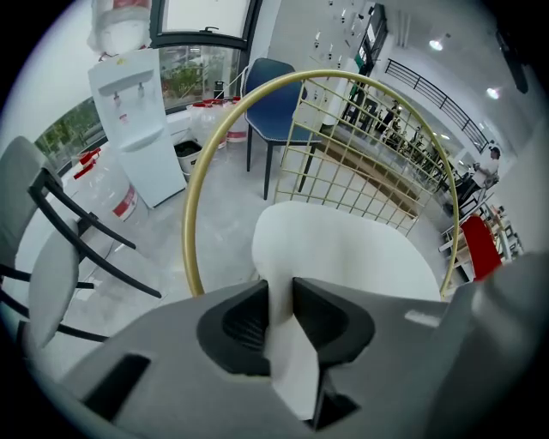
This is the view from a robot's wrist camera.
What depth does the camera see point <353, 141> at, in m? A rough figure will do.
Around 1.72m.
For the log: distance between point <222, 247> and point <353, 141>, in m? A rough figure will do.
Just about 2.29m.
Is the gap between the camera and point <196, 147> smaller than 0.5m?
No.
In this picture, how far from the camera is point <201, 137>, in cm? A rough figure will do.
Point <201, 137> sits about 77cm away.
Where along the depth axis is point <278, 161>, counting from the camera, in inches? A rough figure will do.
Roughly 47in from the viewpoint.
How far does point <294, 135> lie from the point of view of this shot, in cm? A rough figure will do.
Its depth is about 66cm.
